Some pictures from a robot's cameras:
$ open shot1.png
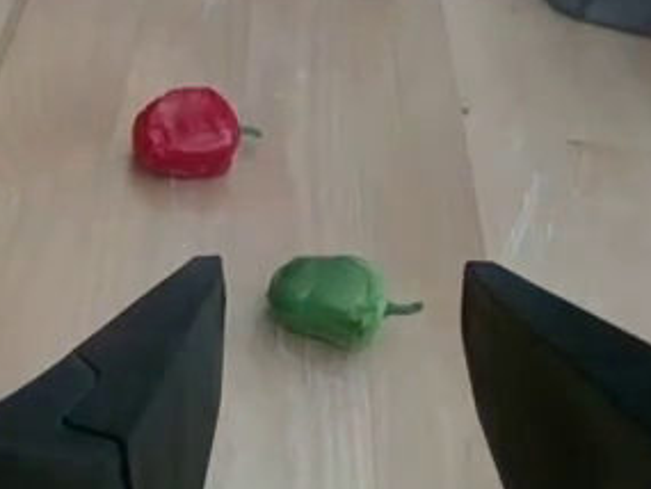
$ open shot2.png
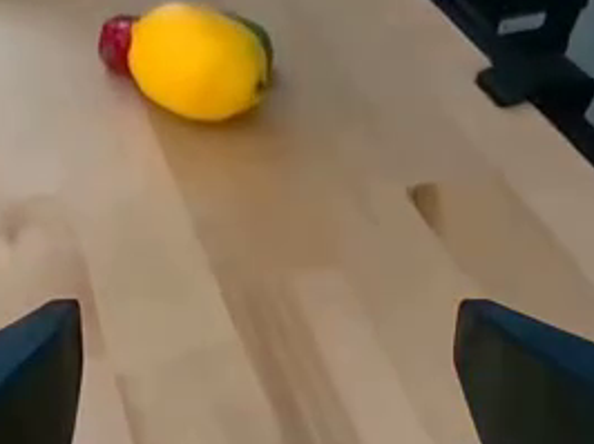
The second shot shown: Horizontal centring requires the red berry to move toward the right.
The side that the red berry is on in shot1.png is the left.
